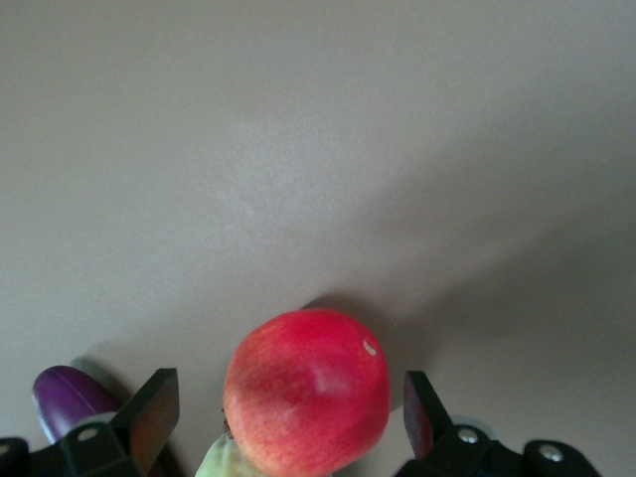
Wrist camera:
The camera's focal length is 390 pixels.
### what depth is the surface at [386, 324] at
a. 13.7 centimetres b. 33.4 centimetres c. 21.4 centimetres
c.

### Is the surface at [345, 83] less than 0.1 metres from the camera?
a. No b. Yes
a.

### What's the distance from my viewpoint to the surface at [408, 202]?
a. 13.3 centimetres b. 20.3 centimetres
b.

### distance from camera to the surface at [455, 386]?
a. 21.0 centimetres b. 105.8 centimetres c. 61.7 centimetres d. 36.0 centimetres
a.

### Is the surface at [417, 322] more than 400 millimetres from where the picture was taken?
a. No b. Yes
a.

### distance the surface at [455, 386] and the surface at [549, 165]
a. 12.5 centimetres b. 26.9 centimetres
a.

